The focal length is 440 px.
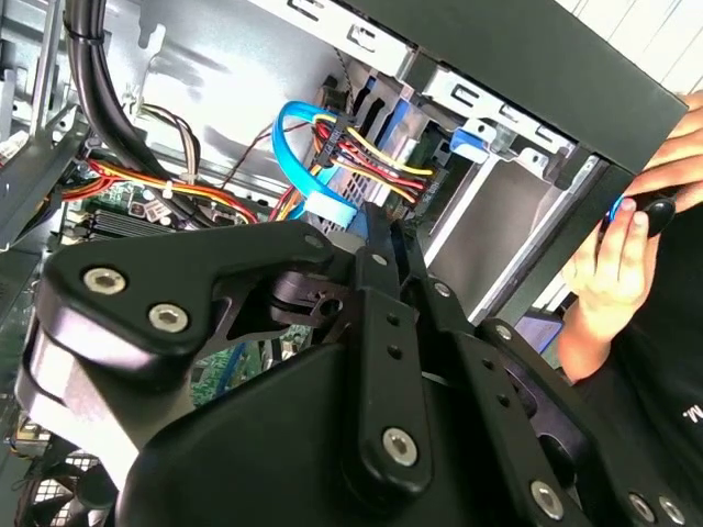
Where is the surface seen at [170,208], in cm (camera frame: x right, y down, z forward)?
(-10.6, -3.1, 25.6)

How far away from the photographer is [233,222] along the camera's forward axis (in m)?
0.341

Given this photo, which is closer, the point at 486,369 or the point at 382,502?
the point at 382,502

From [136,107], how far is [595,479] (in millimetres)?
264

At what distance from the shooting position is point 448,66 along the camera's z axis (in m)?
0.164

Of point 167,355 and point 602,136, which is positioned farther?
point 602,136

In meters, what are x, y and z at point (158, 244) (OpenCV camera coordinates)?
(-0.037, -0.003, 0.083)

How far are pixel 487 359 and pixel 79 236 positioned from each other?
1.007ft

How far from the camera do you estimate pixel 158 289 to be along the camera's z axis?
7.3 cm

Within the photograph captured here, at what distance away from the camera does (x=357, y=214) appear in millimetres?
152

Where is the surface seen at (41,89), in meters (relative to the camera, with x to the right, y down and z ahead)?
(-0.128, -0.071, 0.178)

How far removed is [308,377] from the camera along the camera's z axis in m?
0.078

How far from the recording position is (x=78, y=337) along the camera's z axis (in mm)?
65

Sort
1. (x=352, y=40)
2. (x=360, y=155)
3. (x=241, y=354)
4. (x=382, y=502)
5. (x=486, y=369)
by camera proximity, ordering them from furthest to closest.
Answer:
(x=241, y=354)
(x=360, y=155)
(x=352, y=40)
(x=486, y=369)
(x=382, y=502)

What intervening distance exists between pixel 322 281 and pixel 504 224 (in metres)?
0.190

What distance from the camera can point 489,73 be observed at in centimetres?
16.4

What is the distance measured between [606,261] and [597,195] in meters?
0.257

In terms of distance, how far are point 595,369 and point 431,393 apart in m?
0.565

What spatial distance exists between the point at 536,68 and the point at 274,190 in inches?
9.18

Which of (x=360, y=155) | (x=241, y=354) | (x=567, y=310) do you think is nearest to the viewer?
(x=360, y=155)

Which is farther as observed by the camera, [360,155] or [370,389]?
[360,155]

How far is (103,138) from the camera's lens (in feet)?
0.641

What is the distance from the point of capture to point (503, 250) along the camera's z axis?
26.5 cm
